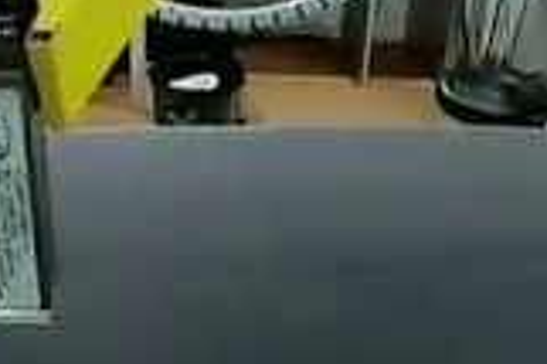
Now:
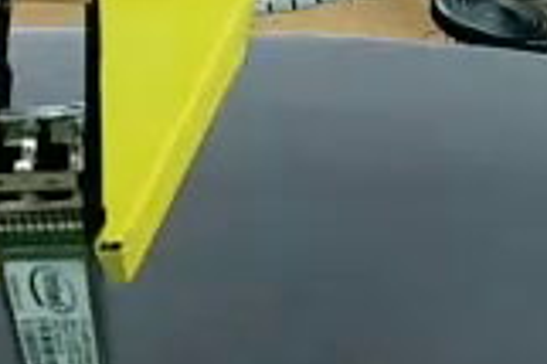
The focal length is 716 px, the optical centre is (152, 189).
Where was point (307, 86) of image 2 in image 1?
[309, 171]
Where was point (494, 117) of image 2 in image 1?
[491, 189]
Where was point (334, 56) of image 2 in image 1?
[334, 140]
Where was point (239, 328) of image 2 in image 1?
out of view
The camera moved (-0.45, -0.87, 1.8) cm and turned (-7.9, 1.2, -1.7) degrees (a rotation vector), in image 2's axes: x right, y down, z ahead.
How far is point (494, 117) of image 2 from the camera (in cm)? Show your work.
Match in image 1: (491, 189)
Lens distortion: too large to triangulate
Depth ≈ 48.8 cm
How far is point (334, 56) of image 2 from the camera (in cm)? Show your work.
Match in image 1: (334, 140)
Lens distortion: too large to triangulate
Depth ≈ 55.0 cm
